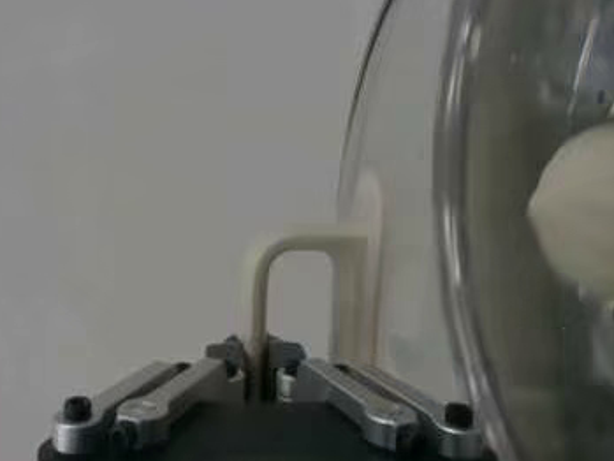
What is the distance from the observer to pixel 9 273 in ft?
1.65

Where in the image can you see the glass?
[493, 143]

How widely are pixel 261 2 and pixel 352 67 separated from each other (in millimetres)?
94

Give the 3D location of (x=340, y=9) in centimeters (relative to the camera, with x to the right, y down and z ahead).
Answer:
(2.7, -18.4, 48.2)

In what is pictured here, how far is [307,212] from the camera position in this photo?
0.52m

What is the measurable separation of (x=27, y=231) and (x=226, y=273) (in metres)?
0.19

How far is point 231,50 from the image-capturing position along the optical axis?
484 millimetres

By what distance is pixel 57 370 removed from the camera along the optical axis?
1.681 ft

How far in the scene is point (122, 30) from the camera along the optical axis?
0.47 m

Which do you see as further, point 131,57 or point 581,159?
point 131,57

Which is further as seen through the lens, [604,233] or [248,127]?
[248,127]

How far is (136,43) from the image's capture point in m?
0.47

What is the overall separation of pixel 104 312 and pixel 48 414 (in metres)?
0.11

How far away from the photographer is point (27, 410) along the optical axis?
20.18 inches

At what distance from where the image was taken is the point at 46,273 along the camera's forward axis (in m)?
0.51

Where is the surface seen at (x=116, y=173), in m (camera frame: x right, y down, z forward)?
(-0.172, -0.052, 0.503)

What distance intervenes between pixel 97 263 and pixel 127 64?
0.589ft
